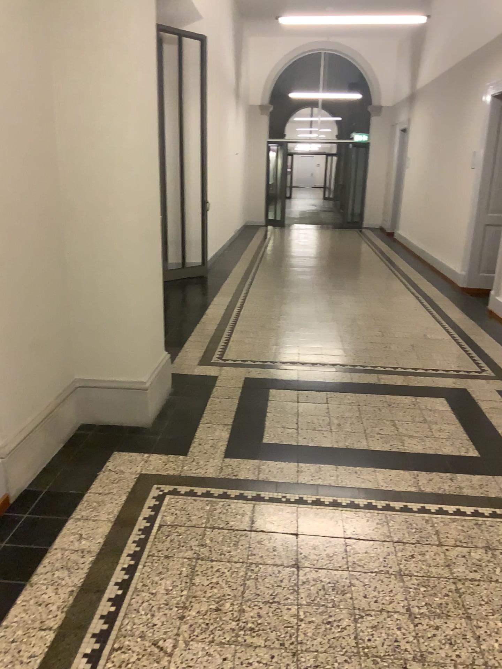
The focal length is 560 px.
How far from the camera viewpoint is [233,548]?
2283 millimetres

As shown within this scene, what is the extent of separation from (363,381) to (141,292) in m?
1.83

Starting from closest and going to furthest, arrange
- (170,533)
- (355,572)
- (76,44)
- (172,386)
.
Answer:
(355,572), (170,533), (76,44), (172,386)

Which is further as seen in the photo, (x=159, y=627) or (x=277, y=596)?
(x=277, y=596)

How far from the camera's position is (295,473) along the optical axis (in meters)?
2.88

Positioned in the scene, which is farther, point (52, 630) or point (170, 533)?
point (170, 533)

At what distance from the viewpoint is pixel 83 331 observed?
3.25m

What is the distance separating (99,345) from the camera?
10.8 feet

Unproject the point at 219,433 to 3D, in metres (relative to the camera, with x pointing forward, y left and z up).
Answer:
(3.28, 0.18, -0.63)

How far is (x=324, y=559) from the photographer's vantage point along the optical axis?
2.24m

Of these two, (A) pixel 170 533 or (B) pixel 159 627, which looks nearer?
(B) pixel 159 627

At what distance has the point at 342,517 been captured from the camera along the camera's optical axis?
2520mm

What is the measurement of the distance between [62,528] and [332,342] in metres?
3.04

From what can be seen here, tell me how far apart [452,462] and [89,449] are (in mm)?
1979

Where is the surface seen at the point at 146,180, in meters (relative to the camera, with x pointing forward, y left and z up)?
(3.02, 0.56, 0.80)

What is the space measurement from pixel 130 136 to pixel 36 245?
30.4 inches

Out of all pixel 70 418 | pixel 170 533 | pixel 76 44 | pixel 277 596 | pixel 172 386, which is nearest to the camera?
pixel 277 596

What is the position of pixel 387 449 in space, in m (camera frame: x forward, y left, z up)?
(3.14, -0.78, -0.69)

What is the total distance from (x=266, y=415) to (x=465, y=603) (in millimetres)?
1713

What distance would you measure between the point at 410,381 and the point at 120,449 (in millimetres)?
2188

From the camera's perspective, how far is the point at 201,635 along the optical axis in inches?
73.1

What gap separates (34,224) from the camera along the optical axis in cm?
268

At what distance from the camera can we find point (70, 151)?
295 cm
